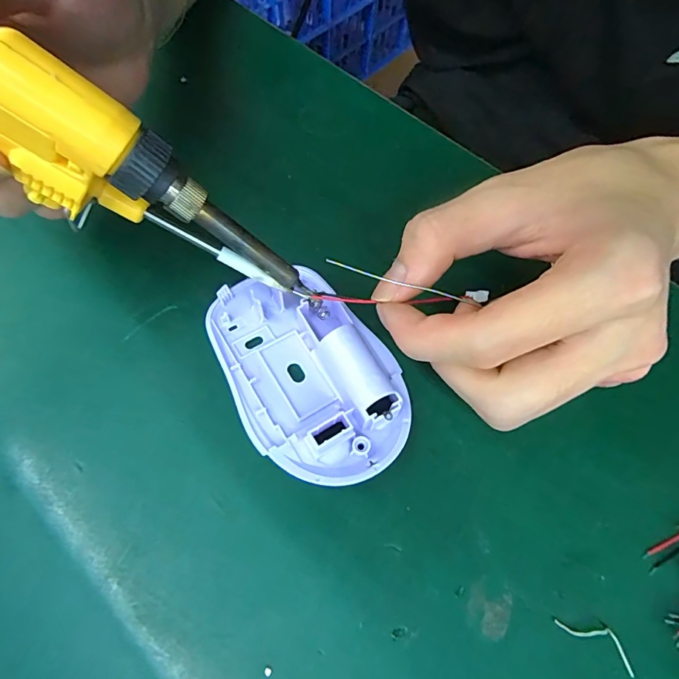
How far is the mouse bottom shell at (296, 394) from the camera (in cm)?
17.2
